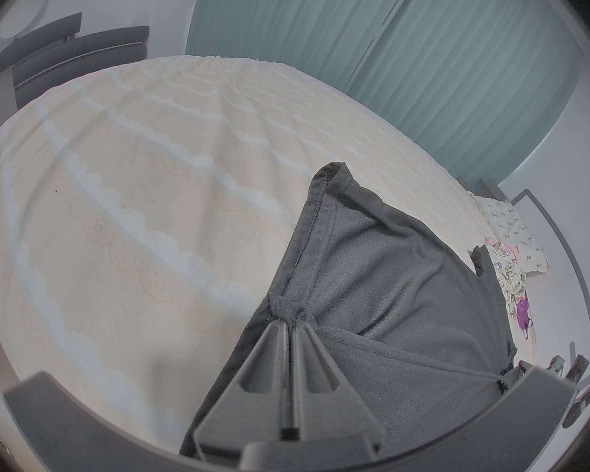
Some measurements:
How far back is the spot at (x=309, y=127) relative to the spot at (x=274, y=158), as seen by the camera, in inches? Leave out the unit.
3.7
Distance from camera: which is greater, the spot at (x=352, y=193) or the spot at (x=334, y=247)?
spot at (x=352, y=193)
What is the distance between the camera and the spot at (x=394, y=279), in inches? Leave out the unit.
5.9
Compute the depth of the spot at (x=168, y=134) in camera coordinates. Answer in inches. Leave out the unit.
5.6
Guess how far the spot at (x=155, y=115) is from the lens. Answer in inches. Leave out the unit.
6.0
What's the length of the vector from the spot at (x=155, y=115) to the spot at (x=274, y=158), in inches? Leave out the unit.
6.4
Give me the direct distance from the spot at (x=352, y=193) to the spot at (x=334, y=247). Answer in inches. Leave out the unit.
2.5
